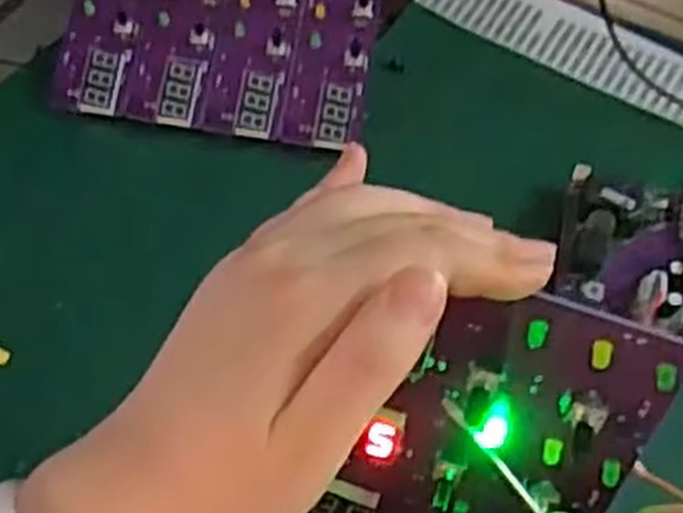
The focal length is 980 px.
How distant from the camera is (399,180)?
585 millimetres

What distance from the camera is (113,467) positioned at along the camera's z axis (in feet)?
0.90

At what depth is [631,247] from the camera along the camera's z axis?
546 mm

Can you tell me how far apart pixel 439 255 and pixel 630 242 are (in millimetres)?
296

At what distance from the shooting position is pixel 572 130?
61.9 cm

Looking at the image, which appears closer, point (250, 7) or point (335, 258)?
point (335, 258)

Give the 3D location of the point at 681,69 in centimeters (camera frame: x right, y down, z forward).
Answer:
(21.1, -11.6, 63.3)

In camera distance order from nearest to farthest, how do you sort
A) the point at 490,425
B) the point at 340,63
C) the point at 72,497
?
the point at 72,497, the point at 490,425, the point at 340,63

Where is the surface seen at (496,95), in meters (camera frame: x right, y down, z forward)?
(0.097, -0.102, 0.631)

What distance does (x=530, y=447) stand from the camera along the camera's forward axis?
1.109 ft

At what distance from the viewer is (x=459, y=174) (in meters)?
0.59

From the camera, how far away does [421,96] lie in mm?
624

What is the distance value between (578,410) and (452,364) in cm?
4.3

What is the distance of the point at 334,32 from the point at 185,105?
0.334 feet

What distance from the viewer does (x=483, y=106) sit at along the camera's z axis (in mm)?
623

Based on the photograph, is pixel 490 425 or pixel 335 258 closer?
pixel 335 258

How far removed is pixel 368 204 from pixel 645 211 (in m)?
0.30

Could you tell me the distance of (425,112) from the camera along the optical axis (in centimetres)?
61.7

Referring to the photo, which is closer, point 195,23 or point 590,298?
point 590,298

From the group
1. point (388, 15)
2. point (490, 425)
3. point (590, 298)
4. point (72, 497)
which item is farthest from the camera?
point (388, 15)

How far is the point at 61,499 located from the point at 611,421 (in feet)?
0.58

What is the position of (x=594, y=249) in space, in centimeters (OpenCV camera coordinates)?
(13.7, -0.4, 54.1)

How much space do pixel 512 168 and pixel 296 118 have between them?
0.434 ft
